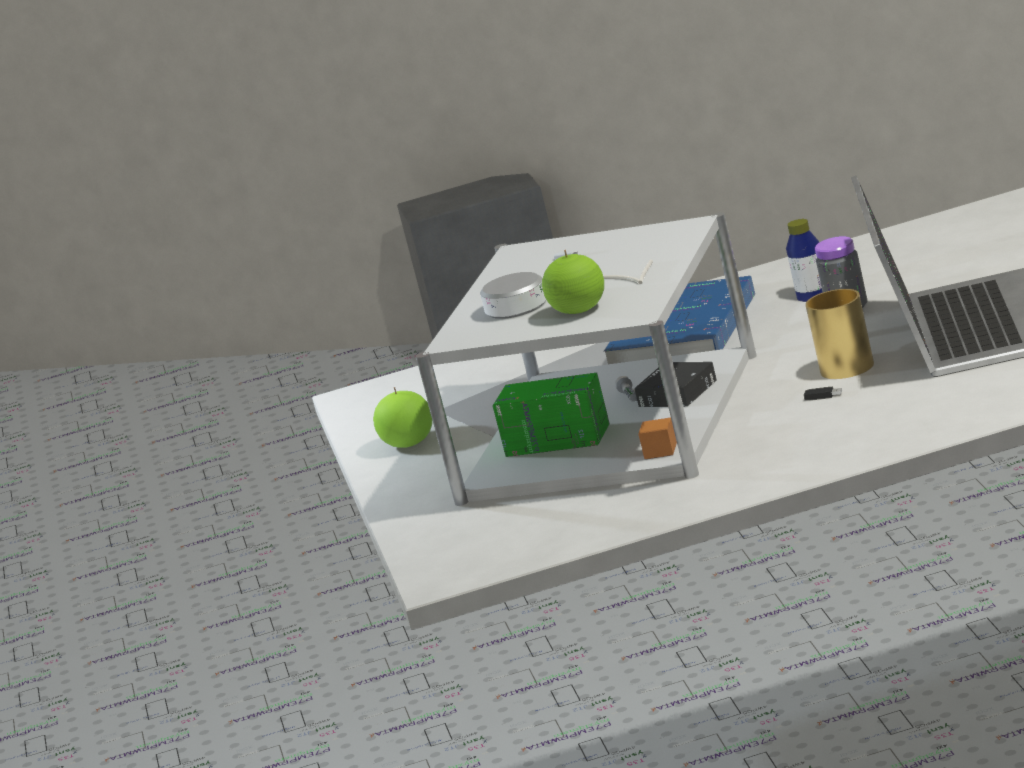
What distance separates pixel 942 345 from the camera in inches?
173.06

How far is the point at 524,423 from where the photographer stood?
4.358m

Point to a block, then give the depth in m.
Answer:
[657,438], 4.242 m

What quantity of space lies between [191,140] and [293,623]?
182.2 centimetres

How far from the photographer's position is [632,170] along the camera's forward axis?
7.410 metres

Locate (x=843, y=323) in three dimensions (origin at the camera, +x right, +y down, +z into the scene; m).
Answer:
(0.445, -0.081, 4.378)

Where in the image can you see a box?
(688, 380)

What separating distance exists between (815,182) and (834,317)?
288.5 centimetres

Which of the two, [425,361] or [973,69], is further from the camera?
[973,69]

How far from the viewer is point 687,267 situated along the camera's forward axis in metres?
4.316

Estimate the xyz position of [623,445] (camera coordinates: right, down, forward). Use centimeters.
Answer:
(14.8, 8.2, 432.3)

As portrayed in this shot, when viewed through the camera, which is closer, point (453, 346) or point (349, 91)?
point (453, 346)

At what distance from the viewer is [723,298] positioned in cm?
473.1

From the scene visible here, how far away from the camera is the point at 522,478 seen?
429.9 cm

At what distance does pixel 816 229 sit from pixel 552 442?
3.011 metres

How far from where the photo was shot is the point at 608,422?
4.402m

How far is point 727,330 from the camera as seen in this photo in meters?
4.653

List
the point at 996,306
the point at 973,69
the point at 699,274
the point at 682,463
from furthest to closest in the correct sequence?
the point at 699,274 > the point at 973,69 > the point at 996,306 > the point at 682,463

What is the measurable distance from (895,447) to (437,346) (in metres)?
0.610
